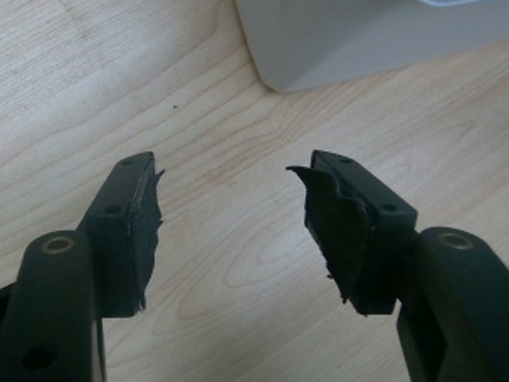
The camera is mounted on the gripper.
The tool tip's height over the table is 8.9 centimetres.
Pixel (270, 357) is 0.0 centimetres above the table.
